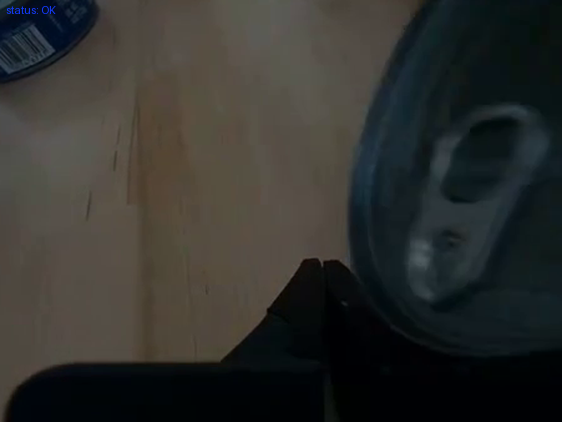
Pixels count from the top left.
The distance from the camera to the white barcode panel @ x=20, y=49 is 0.22 m.
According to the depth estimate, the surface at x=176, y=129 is 0.17 m from the camera.
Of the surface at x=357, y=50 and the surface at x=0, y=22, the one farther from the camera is the surface at x=0, y=22.
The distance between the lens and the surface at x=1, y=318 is 0.14 m.
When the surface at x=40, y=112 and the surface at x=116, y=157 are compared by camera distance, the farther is the surface at x=40, y=112.
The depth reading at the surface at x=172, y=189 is 0.15 m.
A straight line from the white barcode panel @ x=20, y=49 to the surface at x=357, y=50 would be 0.18 m long.
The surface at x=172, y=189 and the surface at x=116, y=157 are 0.04 m apart.
